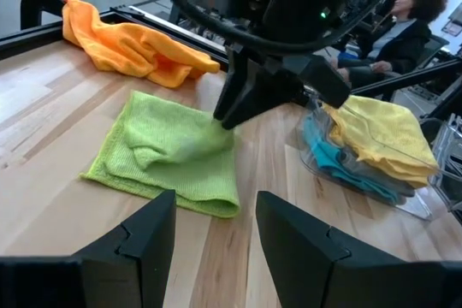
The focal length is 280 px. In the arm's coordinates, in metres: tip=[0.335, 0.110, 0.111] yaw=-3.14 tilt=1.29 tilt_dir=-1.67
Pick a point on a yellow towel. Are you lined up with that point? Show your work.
Yellow towel: pixel (383, 128)
Spot straight below the gripper: below the image
Offset right in the image ≈ 0.305 m
Offset up in the image ≈ 0.286 m
Image right, in the arm's axes = (cos(yaw), sin(yaw)) = (cos(-3.14), sin(-3.14)) = (-1.000, -0.002)
Image up, in the arm's axes = (-sin(yaw), cos(yaw)) = (0.002, -1.000)
Move = offset right × image right + offset up × image up = 0.305 × (-1.000, -0.002) + 0.286 × (0.002, -1.000) = (-0.304, -0.287) m
Target = tip + move = (0.335, 0.110) + (-0.304, -0.287) = (0.031, -0.177) m
Distance to move = √((-0.304)² + (-0.287)²) = 0.418 m
Lined up (within 0.02 m)? 0.418 ≥ 0.02, so no
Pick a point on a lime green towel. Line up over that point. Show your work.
Lime green towel: pixel (168, 146)
Spot straight below the gripper: below the image
Offset right in the image ≈ -0.007 m
Offset up in the image ≈ 0.187 m
Image right, in the arm's axes = (cos(yaw), sin(yaw)) = (cos(-3.14), sin(-3.14)) = (-1.000, -0.002)
Image up, in the arm's axes = (-sin(yaw), cos(yaw)) = (0.002, -1.000)
Move = offset right × image right + offset up × image up = -0.007 × (-1.000, -0.002) + 0.187 × (0.002, -1.000) = (0.007, -0.187) m
Target = tip + move = (0.335, 0.110) + (0.007, -0.187) = (0.342, -0.077) m
Distance to move = √(0.007² + (-0.187)²) = 0.187 m
Already lined up (within 0.02 m)? 0.187 ≥ 0.02, so no
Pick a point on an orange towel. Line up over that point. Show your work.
Orange towel: pixel (130, 47)
Spot straight below the gripper: below the image
Offset right in the image ≈ -0.092 m
Offset up in the image ≈ 0.367 m
Image right, in the arm's axes = (cos(yaw), sin(yaw)) = (cos(-3.14), sin(-3.14)) = (-1.000, -0.002)
Image up, in the arm's axes = (-sin(yaw), cos(yaw)) = (0.002, -1.000)
Move = offset right × image right + offset up × image up = -0.092 × (-1.000, -0.002) + 0.367 × (0.002, -1.000) = (0.093, -0.367) m
Target = tip + move = (0.335, 0.110) + (0.093, -0.367) = (0.428, -0.257) m
Distance to move = √(0.093² + (-0.367)²) = 0.379 m
Already lined up (within 0.02 m)? 0.379 ≥ 0.02, so no
